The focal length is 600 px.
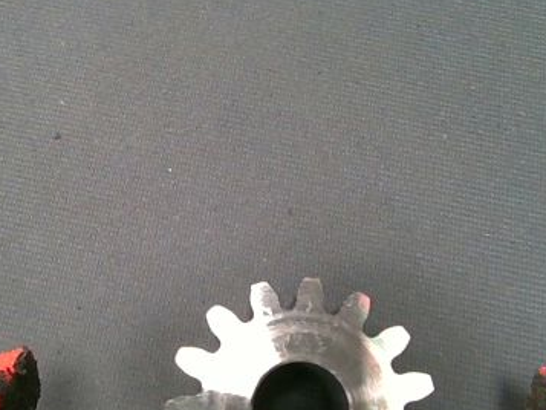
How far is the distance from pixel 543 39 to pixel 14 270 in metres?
0.13

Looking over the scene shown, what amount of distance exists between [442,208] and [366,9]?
4.9cm

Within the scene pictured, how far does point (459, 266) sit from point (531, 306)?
0.02 metres

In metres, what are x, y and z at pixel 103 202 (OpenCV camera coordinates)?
(-0.035, 0.000, 0.122)

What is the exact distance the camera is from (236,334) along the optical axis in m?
0.09

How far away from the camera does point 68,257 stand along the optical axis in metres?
0.12

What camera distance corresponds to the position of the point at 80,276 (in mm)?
117

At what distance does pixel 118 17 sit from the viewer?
5.33 inches

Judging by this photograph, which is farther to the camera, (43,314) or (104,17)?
(104,17)

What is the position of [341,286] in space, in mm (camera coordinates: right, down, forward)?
(14, 16, 119)

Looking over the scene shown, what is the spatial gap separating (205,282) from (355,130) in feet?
0.15

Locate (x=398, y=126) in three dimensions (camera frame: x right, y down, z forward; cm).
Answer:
(2.7, -1.7, 13.1)

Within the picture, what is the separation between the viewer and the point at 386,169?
0.13m

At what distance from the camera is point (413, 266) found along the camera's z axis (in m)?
0.12

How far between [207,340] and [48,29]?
79 mm

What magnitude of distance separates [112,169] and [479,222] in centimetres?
7.7

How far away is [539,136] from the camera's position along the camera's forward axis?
0.433 ft

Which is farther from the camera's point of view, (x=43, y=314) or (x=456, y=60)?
(x=456, y=60)

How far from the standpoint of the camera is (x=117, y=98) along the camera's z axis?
12.9cm

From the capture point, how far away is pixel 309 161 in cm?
12.7
